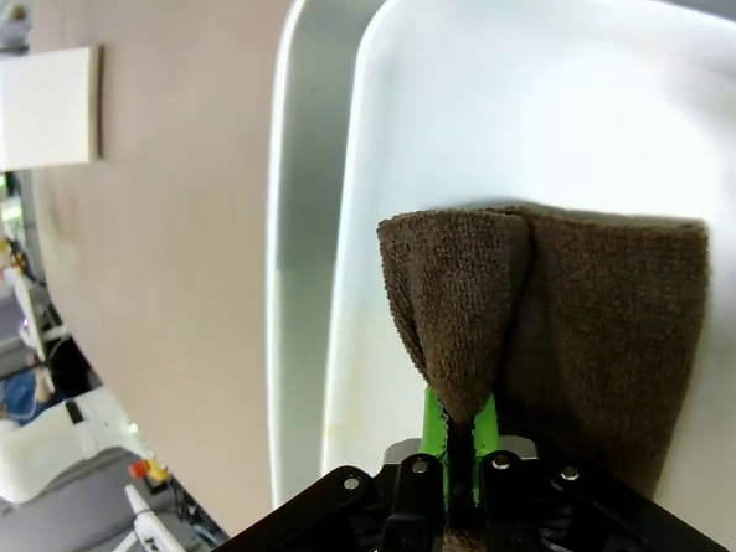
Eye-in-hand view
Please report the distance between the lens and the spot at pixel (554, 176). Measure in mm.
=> Approximately 123 millimetres.
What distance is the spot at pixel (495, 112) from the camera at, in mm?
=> Approximately 129 millimetres.
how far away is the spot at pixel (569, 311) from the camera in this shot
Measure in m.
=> Approximately 0.120 metres.
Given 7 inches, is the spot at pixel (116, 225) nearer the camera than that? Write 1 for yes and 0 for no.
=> 0
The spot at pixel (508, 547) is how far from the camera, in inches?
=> Approximately 2.8 inches.
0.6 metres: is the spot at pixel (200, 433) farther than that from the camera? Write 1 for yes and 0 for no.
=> 0
